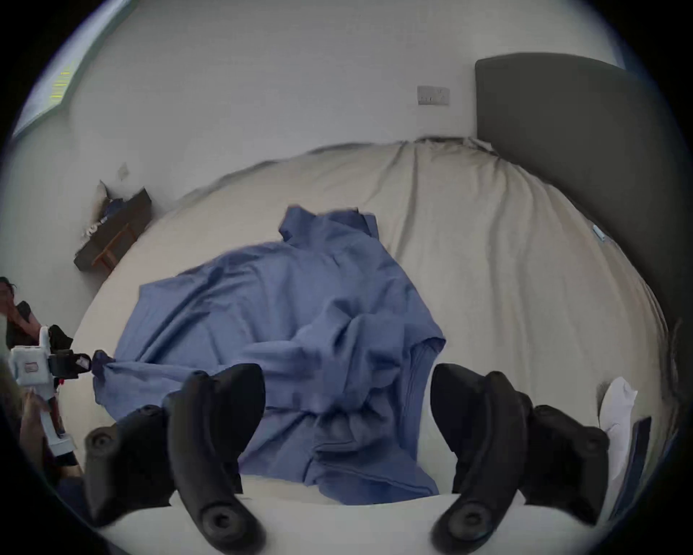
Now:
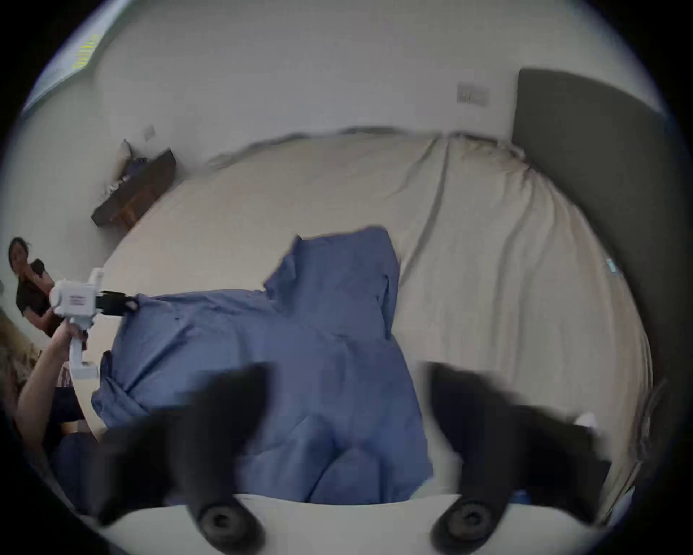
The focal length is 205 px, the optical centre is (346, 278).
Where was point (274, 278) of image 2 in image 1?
moved
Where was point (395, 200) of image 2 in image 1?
[368, 208]
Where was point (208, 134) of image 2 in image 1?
[180, 169]
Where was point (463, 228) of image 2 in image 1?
[443, 223]
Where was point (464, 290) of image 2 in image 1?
[457, 284]
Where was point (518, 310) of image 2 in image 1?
[518, 294]
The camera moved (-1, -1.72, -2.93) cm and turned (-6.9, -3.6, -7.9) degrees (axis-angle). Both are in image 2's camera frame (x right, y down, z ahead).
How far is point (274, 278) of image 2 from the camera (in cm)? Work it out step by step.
In image 1: it moved, so can't triangulate
Estimated depth ≈ 31.4 cm
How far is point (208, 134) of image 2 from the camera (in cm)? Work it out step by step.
In image 1: (180, 169)
Lens distortion: too large to triangulate
Estimated depth ≈ 92.9 cm
